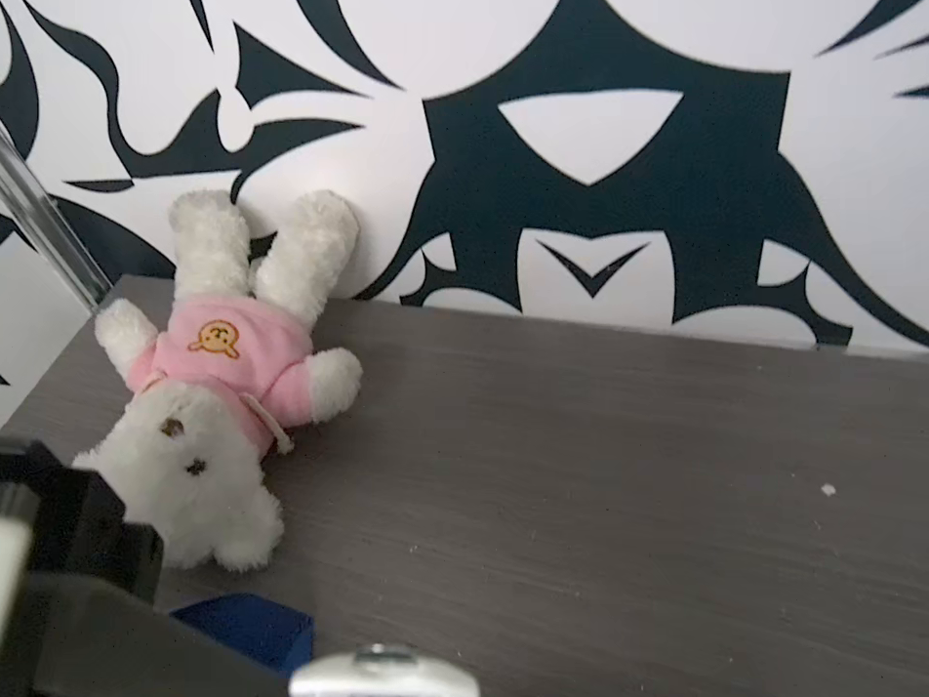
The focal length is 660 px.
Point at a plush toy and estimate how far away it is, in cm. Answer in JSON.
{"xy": [229, 379], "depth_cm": 49.2}
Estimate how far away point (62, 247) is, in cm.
75.3
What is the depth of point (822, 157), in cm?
39.0
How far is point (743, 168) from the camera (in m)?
0.413
